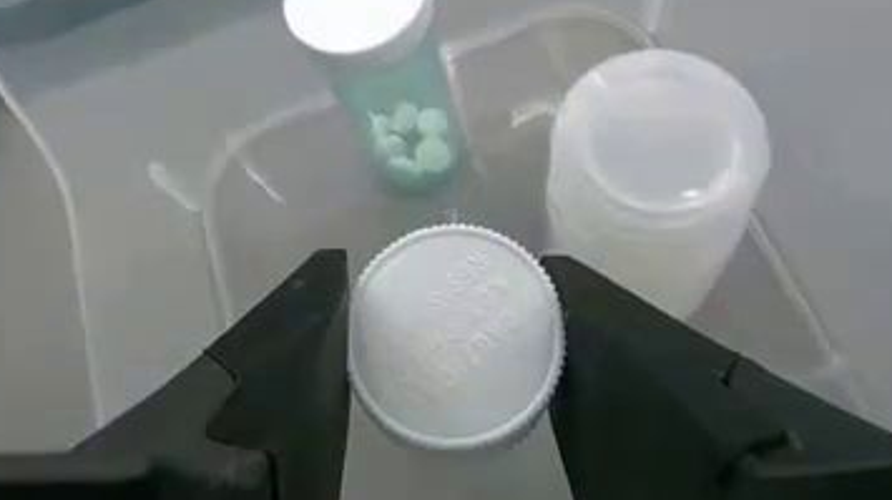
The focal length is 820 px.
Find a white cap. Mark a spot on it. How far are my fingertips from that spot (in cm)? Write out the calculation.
Where the fingertips would meet: at (449, 288), depth ~ 11.0 cm
White cap: at (456, 337), depth ~ 9.3 cm
Ahead = object depth - fingertip depth = 9.3 - 11.0 = -1.7 cm
Right of the fingertips ~ -0.1 cm
Down from the fingertips ~ 0.3 cm
Total distance = sqrt(ahead**2 + right**2 + down**2) = sqrt((-1.7)**2 + (-0.1)**2 + 0.3**2) = 1.7 cm
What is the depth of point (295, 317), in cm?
8.4
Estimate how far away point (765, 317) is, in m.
0.169
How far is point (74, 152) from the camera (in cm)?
22.6
